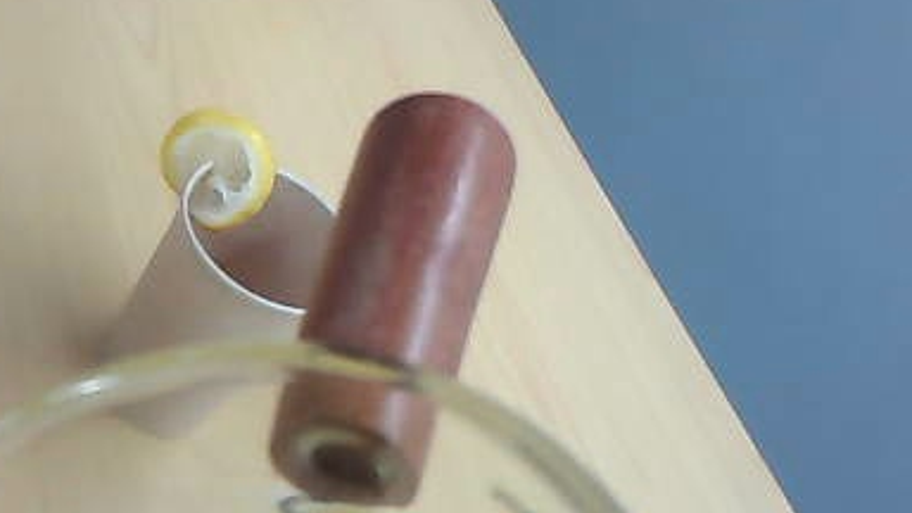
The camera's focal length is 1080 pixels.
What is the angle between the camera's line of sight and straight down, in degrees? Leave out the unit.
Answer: 59
